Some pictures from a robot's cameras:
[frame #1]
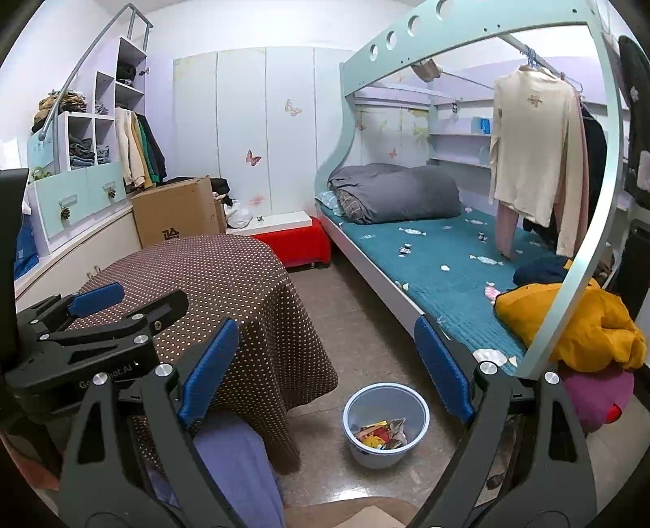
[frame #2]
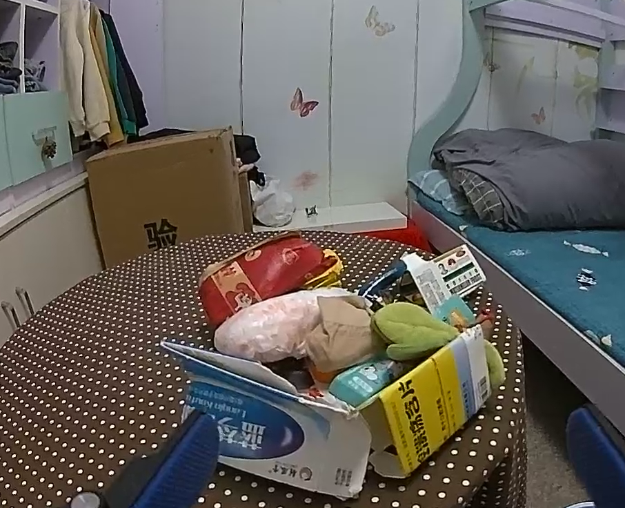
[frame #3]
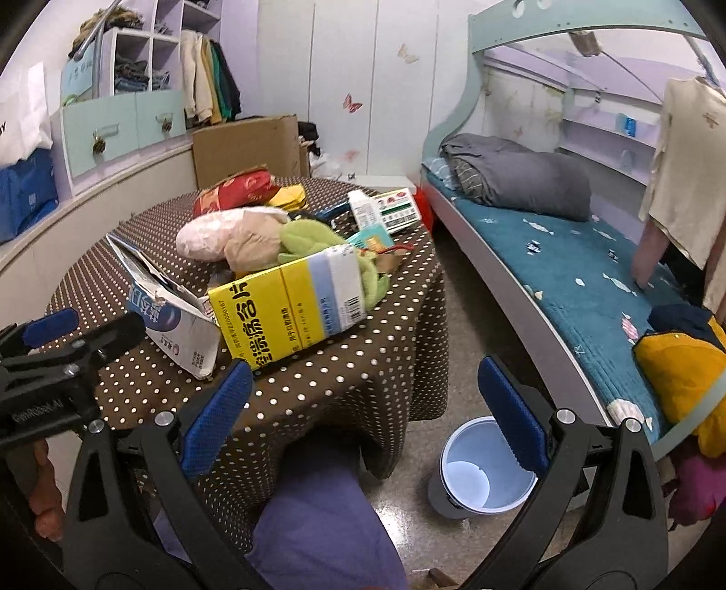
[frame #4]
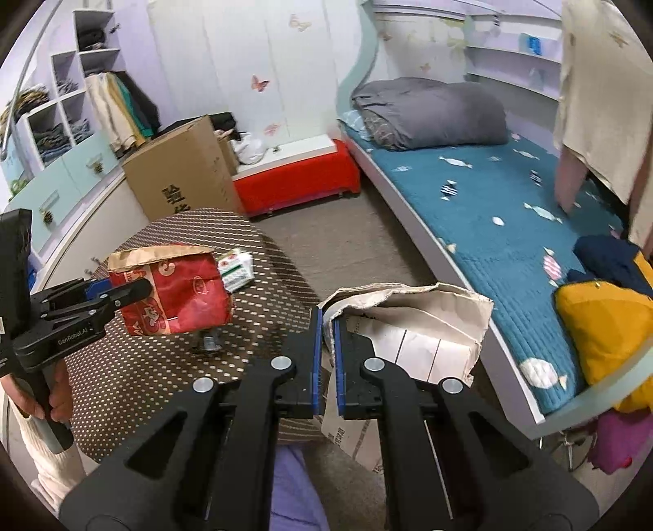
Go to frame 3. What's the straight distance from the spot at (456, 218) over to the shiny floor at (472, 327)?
~0.52 metres

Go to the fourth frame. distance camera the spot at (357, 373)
~0.08 metres

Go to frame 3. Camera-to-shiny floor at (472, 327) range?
~1.18 metres

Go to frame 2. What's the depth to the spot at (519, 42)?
~1.78 metres

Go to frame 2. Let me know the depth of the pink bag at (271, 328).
~0.29 metres

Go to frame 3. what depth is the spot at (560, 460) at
~0.05 metres

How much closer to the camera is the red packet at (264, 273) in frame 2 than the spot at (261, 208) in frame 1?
1.63 metres

